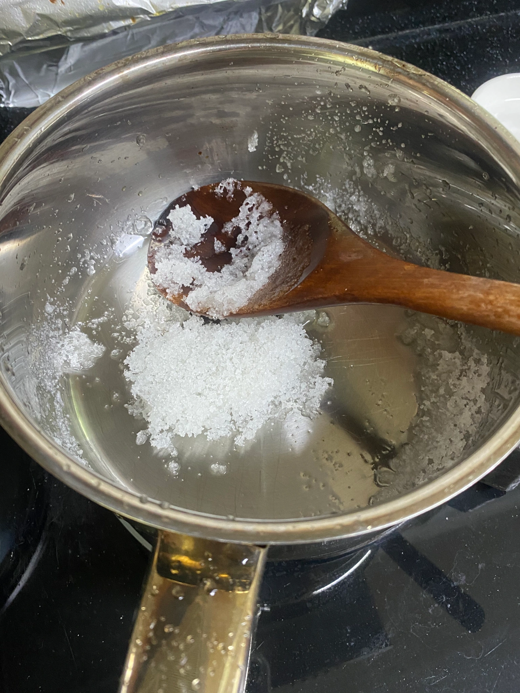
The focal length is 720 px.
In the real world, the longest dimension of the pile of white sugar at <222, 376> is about 7.0 centimetres.
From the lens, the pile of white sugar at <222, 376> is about 26.1 centimetres away.
